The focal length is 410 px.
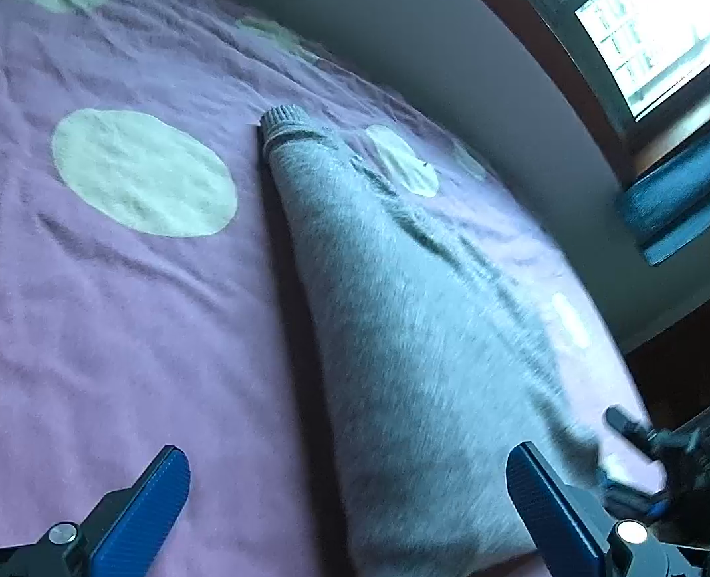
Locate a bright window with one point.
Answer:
(682, 6)

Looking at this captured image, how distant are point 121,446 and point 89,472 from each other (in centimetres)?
1.4

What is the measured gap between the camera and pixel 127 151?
16.9cm

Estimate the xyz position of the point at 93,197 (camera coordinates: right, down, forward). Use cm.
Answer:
(-10.7, -4.1, 14.2)

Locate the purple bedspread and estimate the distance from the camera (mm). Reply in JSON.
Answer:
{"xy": [17, 305], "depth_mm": 98}

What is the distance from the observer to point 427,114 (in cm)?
68.6

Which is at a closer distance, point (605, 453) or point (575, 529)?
point (575, 529)

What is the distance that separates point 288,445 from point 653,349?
97.96 inches

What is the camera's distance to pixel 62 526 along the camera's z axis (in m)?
0.058

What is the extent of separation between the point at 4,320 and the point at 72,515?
0.063 metres

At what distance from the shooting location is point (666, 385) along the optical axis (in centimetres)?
177.4

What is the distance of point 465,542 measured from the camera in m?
0.109

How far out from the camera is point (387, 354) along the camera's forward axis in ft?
0.476

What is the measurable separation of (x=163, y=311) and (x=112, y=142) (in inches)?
3.84

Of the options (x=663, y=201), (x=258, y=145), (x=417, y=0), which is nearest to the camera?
(x=258, y=145)

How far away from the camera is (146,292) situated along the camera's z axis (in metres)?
0.137

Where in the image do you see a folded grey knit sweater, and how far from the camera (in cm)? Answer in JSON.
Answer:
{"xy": [416, 332], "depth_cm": 15.8}

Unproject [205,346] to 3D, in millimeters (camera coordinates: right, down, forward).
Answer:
(-55, 21, 143)

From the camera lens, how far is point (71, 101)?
0.527 ft

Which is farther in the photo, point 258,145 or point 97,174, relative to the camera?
point 258,145
